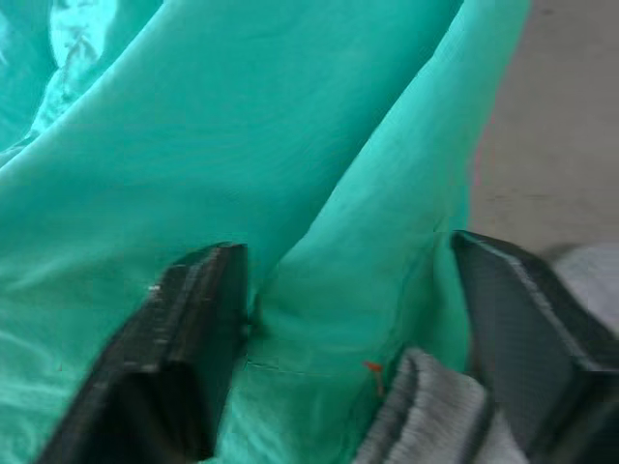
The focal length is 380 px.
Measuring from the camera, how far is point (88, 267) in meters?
0.092

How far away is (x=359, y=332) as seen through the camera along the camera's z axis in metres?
0.090

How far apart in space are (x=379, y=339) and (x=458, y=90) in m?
0.069

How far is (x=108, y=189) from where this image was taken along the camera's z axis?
9.4 cm

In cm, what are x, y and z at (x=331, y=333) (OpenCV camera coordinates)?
(0.5, 2.4, 8.9)

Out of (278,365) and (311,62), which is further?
(311,62)

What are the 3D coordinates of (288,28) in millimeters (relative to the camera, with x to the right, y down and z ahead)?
(-6, -59, 112)

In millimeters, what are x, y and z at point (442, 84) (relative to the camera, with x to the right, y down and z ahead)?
(35, -39, 102)

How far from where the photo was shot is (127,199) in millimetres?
96

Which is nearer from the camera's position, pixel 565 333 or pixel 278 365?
pixel 565 333

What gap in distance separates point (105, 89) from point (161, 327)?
0.212ft

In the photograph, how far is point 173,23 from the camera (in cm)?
10.0

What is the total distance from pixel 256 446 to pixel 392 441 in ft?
0.100

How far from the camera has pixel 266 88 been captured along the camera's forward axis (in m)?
0.110

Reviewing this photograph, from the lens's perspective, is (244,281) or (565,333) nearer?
(565,333)

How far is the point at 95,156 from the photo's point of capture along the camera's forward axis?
92 millimetres

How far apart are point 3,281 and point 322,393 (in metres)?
0.079

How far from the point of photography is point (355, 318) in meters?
0.091

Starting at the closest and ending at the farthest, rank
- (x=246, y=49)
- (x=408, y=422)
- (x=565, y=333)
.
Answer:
(x=565, y=333)
(x=408, y=422)
(x=246, y=49)

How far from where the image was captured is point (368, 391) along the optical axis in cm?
9.0

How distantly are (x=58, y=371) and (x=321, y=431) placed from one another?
0.211 feet

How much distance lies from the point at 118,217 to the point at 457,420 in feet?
0.308

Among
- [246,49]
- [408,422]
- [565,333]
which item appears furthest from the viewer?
[246,49]
